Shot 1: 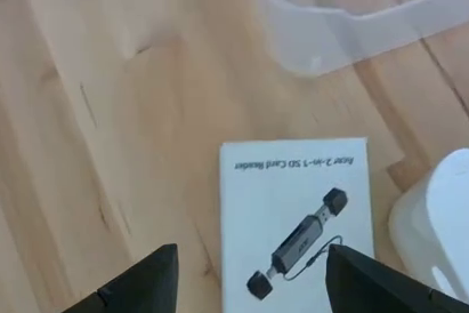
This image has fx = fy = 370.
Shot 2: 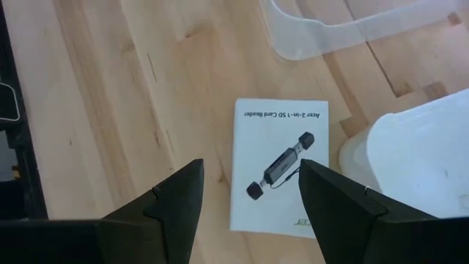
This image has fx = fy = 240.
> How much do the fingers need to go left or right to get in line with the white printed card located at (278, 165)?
right 2.9 centimetres
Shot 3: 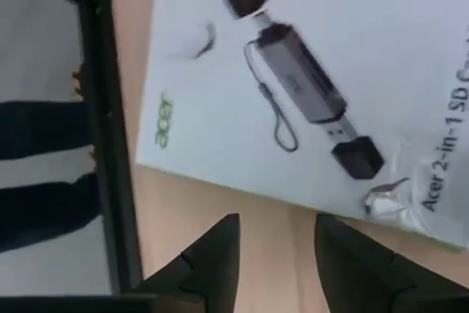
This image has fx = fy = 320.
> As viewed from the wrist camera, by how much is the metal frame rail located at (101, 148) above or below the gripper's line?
up 1.6 centimetres
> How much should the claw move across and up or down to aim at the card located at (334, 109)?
right 1.7 centimetres, up 3.9 centimetres
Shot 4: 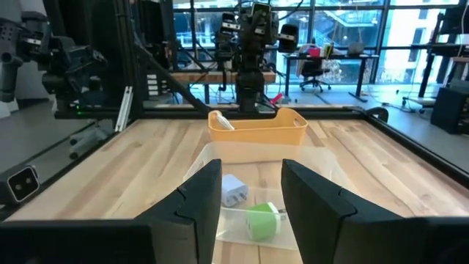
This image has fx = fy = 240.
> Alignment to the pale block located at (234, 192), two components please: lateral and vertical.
left 0.8 centimetres, down 15.5 centimetres
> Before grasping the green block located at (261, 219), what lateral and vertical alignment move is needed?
right 2.4 centimetres, down 14.5 centimetres
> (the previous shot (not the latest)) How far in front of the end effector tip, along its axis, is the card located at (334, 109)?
~1.5 centimetres
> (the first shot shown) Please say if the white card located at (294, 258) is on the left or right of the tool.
right
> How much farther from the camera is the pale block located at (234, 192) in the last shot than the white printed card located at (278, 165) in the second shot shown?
14.9 centimetres
